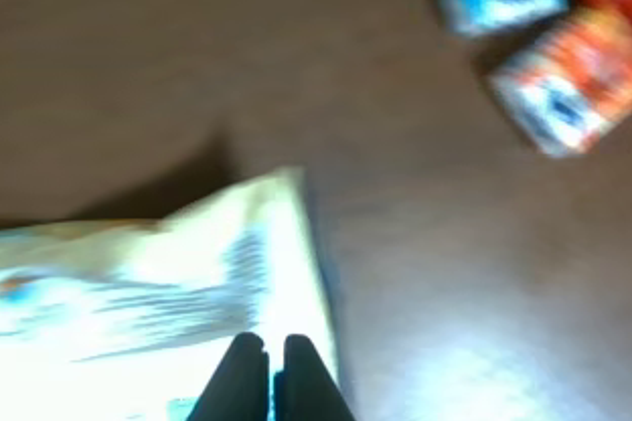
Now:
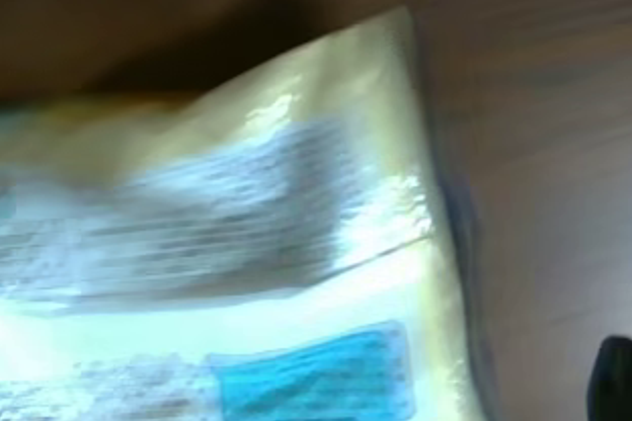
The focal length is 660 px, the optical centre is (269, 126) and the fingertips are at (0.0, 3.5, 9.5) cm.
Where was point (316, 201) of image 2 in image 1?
[248, 283]
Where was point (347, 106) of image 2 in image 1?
[266, 224]
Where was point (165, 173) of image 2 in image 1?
[149, 265]
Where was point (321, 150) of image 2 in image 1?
[250, 252]
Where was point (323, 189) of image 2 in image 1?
[252, 275]
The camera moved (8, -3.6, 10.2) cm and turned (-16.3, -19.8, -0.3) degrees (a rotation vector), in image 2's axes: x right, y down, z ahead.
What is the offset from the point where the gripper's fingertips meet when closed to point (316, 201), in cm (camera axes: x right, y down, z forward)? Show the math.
Same point in image 1: (248, 283)
Lens distortion: small
Corrected for the turn = (248, 283) rotated by (16.3, 19.8, 0.3) degrees = (482, 94)
Parallax in x = 482 - 316 = 166 px
Pixels from centre = 482 - 269 = 213 px
Depth = (focal length * move right - pixels from centre * move ahead) / parallax = (660 * 8 - 213 * 10.2) / 166 = (5280 - 2172.6) / 166 = 3107.4 / 166 = 18.7 cm
Right of the camera = (x - centre x) * depth / focal length = (316 - 269) * 18.7 / 660 = 1.3 cm
Down from the camera = (y - centre y) * depth / focal length = (201 - 126) * 18.7 / 660 = 2.1 cm
From the fingertips = (right, down, depth) - fingertips = (1.3, 2.1, 18.7) - (0.0, 3.5, 9.5) = (1.3, -1.4, 9.2) cm
Would the fingertips close on that exact spot? no
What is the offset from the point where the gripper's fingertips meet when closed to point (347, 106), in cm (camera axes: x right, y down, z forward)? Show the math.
Same point in image 1: (266, 224)
Lens distortion: small
Corrected for the turn = (266, 224) rotated by (16.3, 19.8, 0.3) degrees = (505, 34)
Parallax in x = 505 - 347 = 158 px
Pixels from centre = 505 - 269 = 236 px
Depth = (focal length * move right - pixels from centre * move ahead) / parallax = (660 * 8 - 236 * 10.2) / 158 = (5280 - 2407.2) / 158 = 2872.8 / 158 = 18.2 cm
Right of the camera = (x - centre x) * depth / focal length = (347 - 269) * 18.2 / 660 = 2.2 cm
Down from the camera = (y - centre y) * depth / focal length = (106 - 126) * 18.2 / 660 = -0.6 cm
From the fingertips = (right, down, depth) - fingertips = (2.2, -0.6, 18.2) - (0.0, 3.5, 9.5) = (2.2, -4.1, 8.7) cm
Would the fingertips close on that exact spot? no
